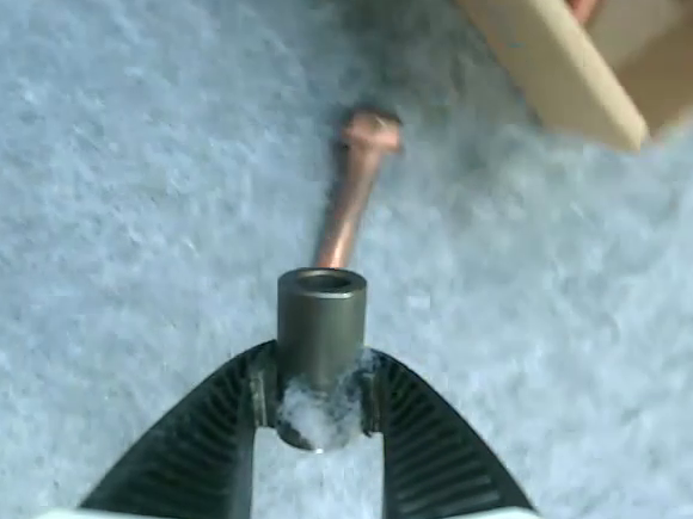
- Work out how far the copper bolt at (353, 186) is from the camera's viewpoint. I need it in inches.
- About 6.3 inches.
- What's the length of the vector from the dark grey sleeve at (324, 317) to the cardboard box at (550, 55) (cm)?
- roughly 7.3 centimetres
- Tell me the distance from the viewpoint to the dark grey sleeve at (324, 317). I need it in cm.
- Roughly 10.5 centimetres from the viewpoint.
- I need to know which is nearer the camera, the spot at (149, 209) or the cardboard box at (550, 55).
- The closer one is the cardboard box at (550, 55).
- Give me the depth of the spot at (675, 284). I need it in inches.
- 7.0 inches, roughly.
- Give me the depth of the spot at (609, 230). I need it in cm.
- I'd say 17.3 centimetres.
